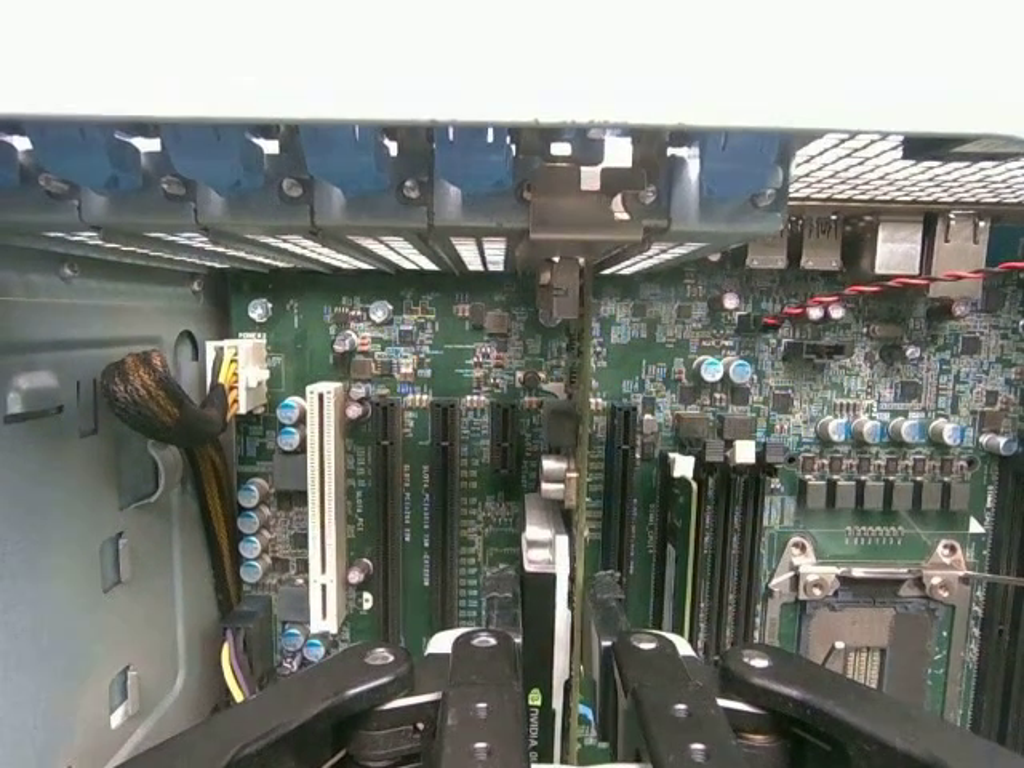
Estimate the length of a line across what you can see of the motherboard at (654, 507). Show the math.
Actual size ≈ 27.7 cm
Edge pixels: (238, 525), (996, 494)
Apparent size = sqrt((996 - 238)^2 + (525 - 494)^2) = 759 px
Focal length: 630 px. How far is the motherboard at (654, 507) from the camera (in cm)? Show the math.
Distance = focal length * actual size / apparent size = 630 * 27.7 / 759 = 23.0 cm
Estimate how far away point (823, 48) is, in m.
0.07
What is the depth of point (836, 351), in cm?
21.7
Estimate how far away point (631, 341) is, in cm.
22.3
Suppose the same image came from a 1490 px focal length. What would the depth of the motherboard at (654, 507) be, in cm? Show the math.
Distance = focal length * actual size / apparent size = 1490 * 27.7 / 759 = 54.4 cm
